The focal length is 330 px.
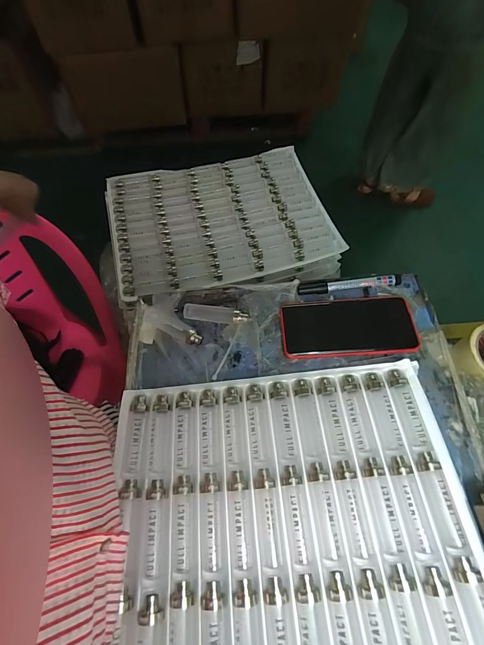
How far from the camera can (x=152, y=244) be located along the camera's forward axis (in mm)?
673

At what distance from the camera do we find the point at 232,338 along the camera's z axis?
1.407 feet

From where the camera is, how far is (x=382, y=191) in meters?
1.377

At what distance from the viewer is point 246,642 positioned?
0.295 m

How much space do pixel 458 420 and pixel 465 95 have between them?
1091 mm

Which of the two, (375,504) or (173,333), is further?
(173,333)

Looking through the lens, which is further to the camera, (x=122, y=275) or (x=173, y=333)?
(x=122, y=275)

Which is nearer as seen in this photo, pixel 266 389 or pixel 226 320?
pixel 266 389

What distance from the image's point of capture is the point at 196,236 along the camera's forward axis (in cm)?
69.4

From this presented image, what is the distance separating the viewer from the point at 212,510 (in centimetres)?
33.4

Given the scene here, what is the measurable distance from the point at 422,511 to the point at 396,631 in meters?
0.092

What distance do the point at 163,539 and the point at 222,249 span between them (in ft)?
1.627

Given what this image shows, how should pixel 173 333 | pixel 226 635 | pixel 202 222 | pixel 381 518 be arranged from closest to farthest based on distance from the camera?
pixel 226 635, pixel 381 518, pixel 173 333, pixel 202 222

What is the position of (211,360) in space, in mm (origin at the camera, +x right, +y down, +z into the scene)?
(-40, 44, 423)

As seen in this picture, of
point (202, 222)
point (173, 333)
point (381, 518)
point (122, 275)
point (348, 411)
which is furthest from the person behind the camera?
point (202, 222)

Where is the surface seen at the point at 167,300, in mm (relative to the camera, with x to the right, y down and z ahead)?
(-102, -33, 450)

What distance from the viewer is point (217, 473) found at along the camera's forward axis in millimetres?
357

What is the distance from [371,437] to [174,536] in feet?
0.701

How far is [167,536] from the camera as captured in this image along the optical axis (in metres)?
0.330

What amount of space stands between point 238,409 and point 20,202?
1.560 ft

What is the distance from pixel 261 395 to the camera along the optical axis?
0.380 metres

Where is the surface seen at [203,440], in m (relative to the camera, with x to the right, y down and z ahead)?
(-0.042, 0.121, 0.363)

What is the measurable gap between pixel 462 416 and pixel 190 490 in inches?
11.82
